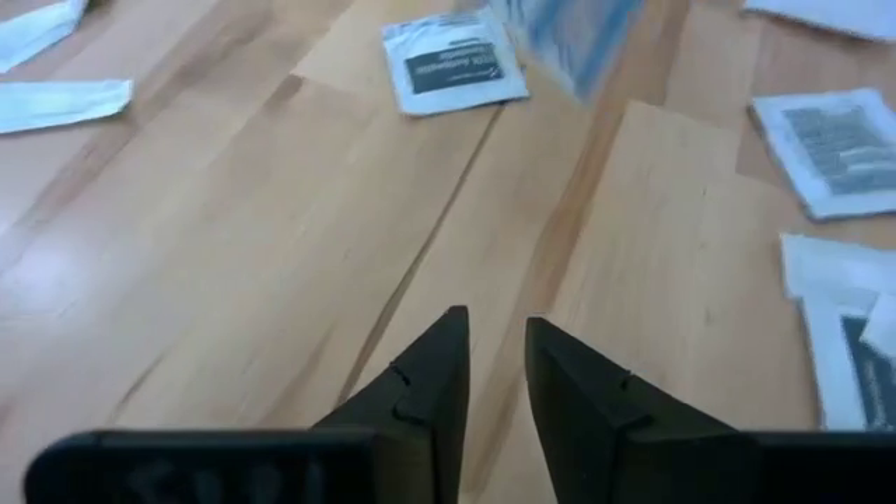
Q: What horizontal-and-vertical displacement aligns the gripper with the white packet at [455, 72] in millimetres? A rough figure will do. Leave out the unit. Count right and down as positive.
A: (-9, -63)
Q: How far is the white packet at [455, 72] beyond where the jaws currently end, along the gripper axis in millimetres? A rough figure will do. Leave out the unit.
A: 100
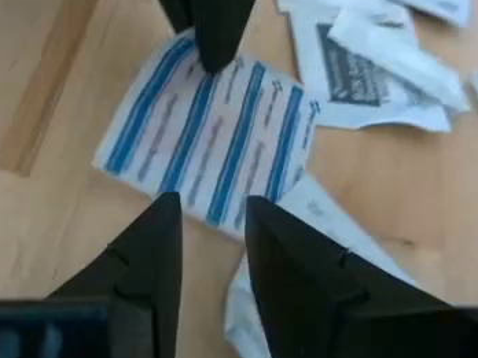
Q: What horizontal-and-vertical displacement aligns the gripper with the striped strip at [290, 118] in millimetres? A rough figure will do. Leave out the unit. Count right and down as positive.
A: (28, -9)
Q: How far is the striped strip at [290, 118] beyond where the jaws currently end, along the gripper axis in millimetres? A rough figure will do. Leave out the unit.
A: 47
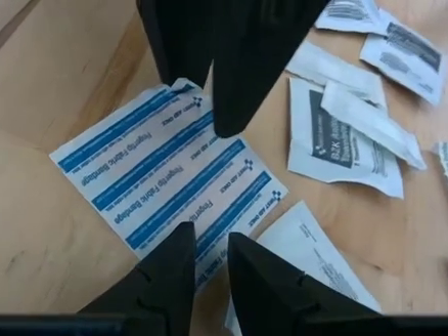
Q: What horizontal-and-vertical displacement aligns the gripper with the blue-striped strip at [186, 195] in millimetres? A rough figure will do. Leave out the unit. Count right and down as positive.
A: (-7, -13)
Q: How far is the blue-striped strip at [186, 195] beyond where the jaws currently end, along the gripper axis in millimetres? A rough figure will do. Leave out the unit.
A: 11
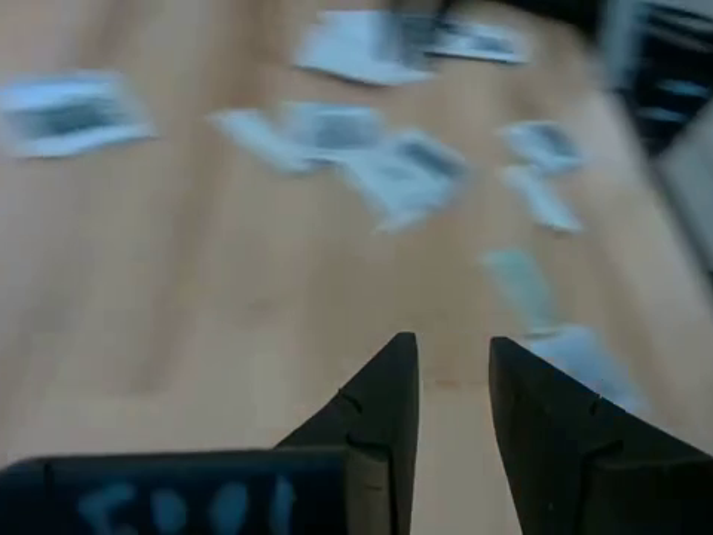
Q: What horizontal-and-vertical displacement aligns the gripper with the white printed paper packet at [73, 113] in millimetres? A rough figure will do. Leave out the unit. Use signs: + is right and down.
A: (-182, -48)
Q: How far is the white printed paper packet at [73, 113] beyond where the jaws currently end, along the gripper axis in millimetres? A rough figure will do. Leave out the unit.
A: 154
